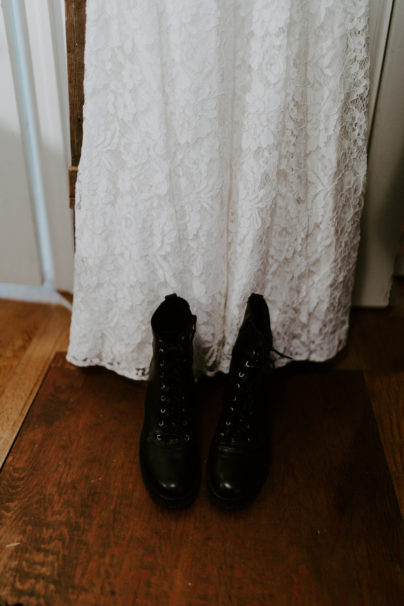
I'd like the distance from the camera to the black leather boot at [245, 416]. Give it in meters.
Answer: The camera is 0.775 m from the black leather boot at [245, 416].
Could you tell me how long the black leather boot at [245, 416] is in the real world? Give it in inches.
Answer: close to 11.8 in
